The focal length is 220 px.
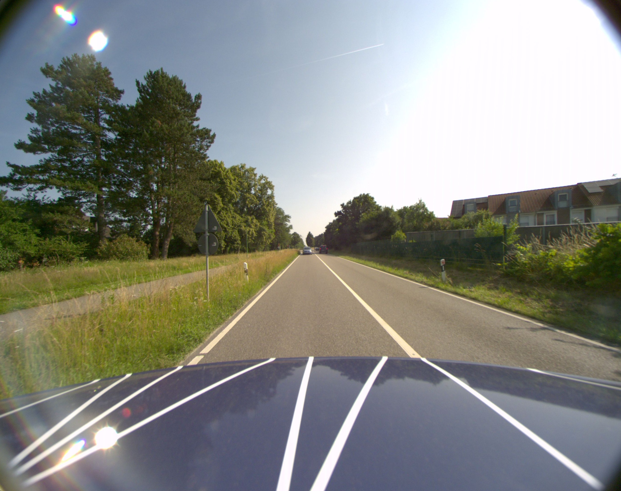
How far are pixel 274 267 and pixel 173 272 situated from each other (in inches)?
258

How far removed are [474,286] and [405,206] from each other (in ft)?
122

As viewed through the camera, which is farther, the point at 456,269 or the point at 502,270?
the point at 456,269

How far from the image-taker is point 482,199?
39761mm

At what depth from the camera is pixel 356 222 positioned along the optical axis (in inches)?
1871

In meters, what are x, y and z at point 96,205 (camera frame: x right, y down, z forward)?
(-22.48, -4.39, 22.78)

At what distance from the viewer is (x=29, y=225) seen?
15326 millimetres

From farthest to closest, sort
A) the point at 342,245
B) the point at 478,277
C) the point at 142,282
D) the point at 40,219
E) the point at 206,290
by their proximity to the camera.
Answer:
the point at 342,245, the point at 40,219, the point at 142,282, the point at 478,277, the point at 206,290

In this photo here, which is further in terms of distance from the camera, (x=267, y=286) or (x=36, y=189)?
(x=36, y=189)

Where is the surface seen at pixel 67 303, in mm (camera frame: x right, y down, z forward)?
(-7386, 1685, 6609)

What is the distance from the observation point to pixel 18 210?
15.3 metres

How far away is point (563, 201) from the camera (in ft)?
99.9

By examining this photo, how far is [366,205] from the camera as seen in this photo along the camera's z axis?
168 feet

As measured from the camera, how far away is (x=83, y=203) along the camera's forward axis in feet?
63.7

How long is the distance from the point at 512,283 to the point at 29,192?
100ft

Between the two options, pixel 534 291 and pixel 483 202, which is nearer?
pixel 534 291

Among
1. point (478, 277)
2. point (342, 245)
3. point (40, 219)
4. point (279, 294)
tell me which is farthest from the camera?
point (342, 245)

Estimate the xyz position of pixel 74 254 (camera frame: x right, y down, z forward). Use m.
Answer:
(-15.00, 0.42, 13.81)

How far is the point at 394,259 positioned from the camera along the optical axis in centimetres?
1833

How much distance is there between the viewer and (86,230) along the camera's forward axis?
17340 millimetres

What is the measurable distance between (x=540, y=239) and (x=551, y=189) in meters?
17.3

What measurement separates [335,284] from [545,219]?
1562 inches

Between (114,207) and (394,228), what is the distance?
3787cm
